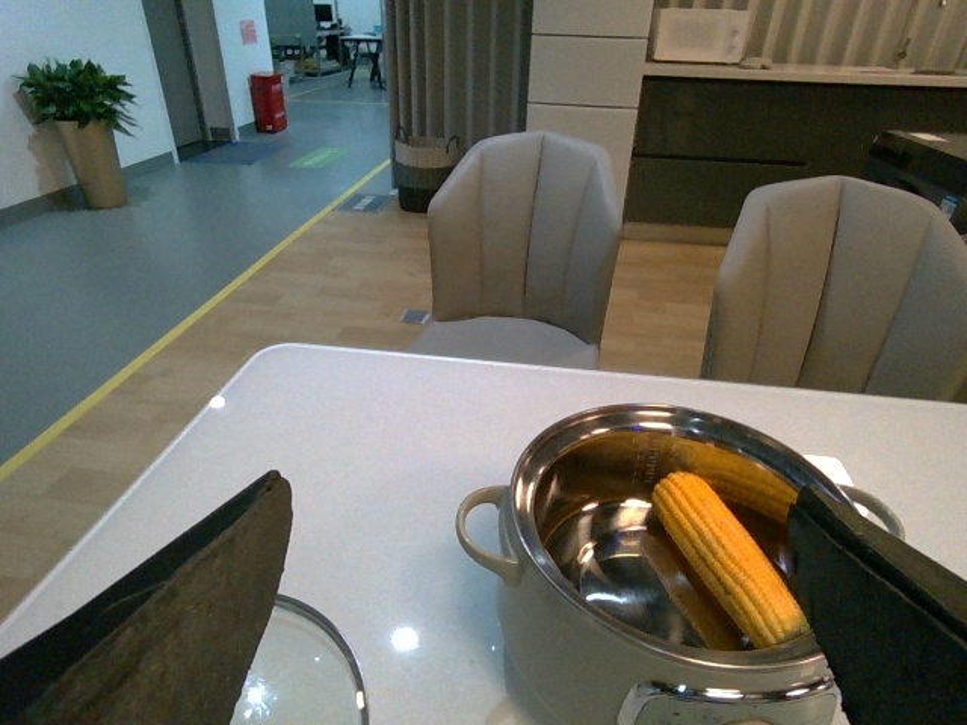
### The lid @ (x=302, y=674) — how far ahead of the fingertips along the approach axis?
around 19.6 cm

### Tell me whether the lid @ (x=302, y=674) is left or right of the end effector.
left

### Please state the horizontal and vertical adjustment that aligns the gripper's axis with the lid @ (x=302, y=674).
14.2 cm left and 34.7 cm down

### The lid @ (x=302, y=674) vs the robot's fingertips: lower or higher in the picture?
lower

